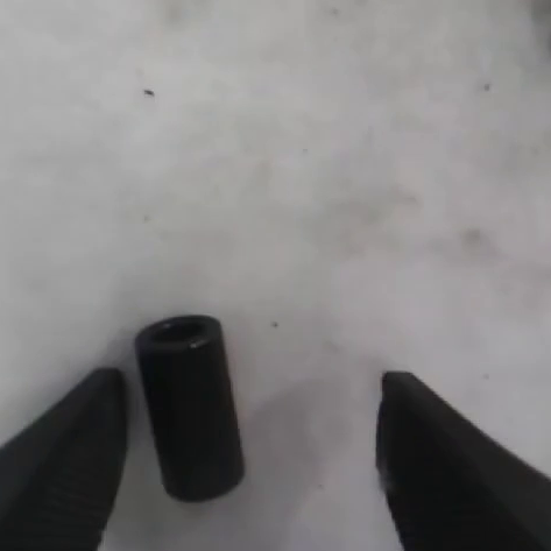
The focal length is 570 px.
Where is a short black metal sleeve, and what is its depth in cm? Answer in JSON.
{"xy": [182, 360], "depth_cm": 10.7}
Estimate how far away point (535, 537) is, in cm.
6.4
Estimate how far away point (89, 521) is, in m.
0.096
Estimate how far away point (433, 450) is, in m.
0.091
